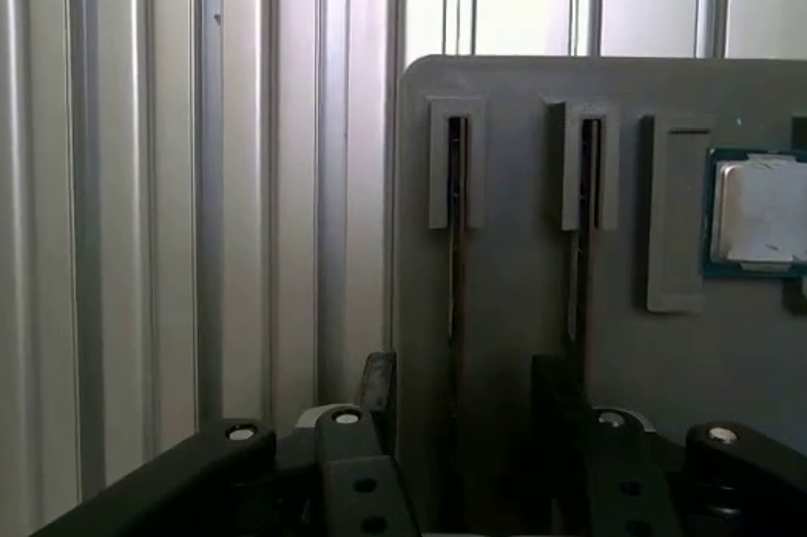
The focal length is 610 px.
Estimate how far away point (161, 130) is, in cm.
19.5
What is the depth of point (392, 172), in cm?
19.4
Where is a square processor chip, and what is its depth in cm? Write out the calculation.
Pixel: (766, 222)
Edge pixels: (766, 276), (770, 151)
Size in pixels = sqrt((770 - 766)^2 + (276 - 151)^2) = 125 px
True size ≈ 3.7 cm
Depth = focal length * true size / size in pixels = 610 * 3.7 / 125 = 18.1 cm
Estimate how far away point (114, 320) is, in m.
0.20
